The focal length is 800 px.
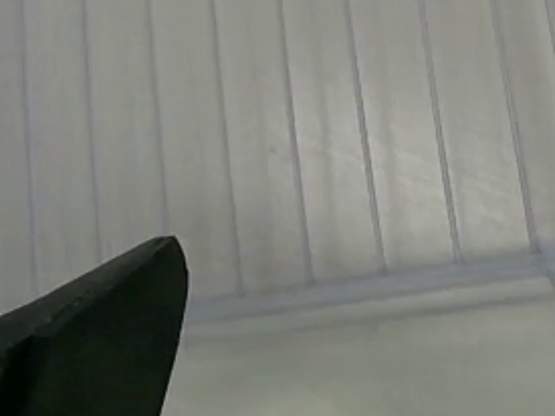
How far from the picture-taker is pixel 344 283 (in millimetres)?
333

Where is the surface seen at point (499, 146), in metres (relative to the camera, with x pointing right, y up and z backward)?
(0.091, 0.025, -0.317)

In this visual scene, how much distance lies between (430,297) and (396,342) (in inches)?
0.89

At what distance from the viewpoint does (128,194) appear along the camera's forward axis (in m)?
0.367

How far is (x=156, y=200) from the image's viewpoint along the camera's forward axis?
14.28 inches

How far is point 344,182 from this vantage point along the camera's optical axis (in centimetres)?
33.6

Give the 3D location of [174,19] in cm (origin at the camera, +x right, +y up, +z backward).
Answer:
(-4.6, 8.6, -37.1)

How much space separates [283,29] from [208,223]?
3.57 inches

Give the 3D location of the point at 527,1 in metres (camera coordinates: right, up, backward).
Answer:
(0.105, 0.087, -0.320)

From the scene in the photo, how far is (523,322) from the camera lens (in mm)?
308

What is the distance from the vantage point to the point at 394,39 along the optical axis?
336mm

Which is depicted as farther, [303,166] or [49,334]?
[303,166]

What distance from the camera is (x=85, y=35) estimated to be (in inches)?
15.17

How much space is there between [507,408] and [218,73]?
0.615 feet

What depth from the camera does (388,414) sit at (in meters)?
0.321

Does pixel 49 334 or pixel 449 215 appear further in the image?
pixel 449 215

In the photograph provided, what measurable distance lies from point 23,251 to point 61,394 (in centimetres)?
28.8

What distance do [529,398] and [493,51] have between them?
0.141m

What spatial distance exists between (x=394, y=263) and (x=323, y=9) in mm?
116

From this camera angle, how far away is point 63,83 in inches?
15.19
